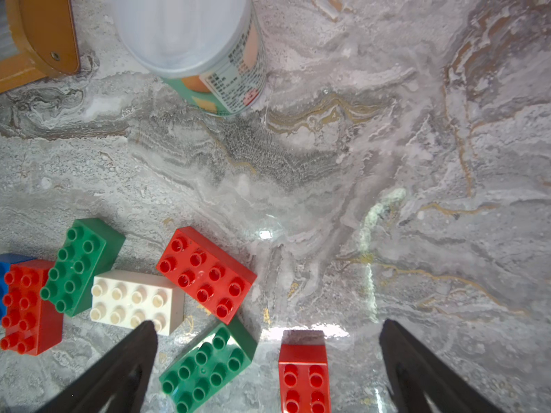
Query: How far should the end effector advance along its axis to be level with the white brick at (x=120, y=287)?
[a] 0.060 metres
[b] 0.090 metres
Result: [a]
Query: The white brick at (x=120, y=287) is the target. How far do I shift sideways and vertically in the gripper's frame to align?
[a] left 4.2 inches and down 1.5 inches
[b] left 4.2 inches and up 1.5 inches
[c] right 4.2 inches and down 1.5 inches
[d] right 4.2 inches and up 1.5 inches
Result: [a]
